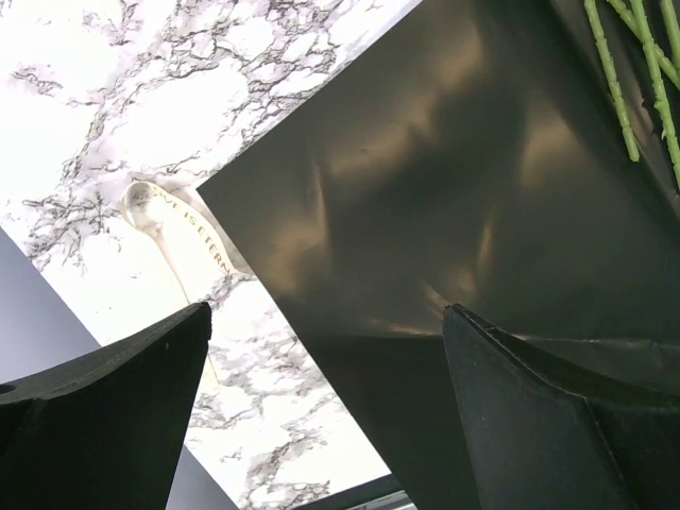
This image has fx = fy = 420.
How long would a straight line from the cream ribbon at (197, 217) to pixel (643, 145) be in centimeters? 31.1 cm
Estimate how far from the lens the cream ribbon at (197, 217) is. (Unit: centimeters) 33.1 cm
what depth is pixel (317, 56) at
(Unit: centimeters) 27.6 cm
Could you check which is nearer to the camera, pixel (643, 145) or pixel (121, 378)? Pixel (121, 378)
